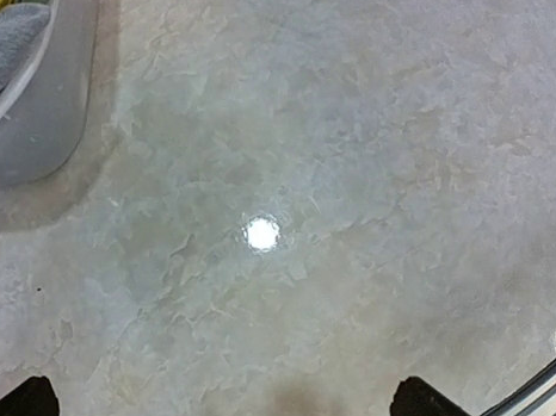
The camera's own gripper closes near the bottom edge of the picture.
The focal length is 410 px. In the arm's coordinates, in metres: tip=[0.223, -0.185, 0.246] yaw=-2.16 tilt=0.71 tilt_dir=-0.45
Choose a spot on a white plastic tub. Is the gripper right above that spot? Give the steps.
White plastic tub: pixel (24, 120)
Spot straight below the gripper: (257, 339)
Offset right in the image ≈ -0.172 m
Offset up in the image ≈ 0.160 m
Image right, in the arm's axes = (cos(yaw), sin(yaw)) = (cos(-2.16), sin(-2.16)) = (-0.556, -0.831)
Image up, in the arm's axes = (-sin(yaw), cos(yaw)) = (0.831, -0.556)
Move = offset right × image right + offset up × image up = -0.172 × (-0.556, -0.831) + 0.160 × (0.831, -0.556) = (0.229, 0.054) m
Target = tip + move = (0.223, -0.185) + (0.229, 0.054) = (0.452, -0.131) m
Length of the move = √(0.229² + 0.054²) = 0.235 m
Lined up (within 0.02 m)? 0.235 ≥ 0.02, so no
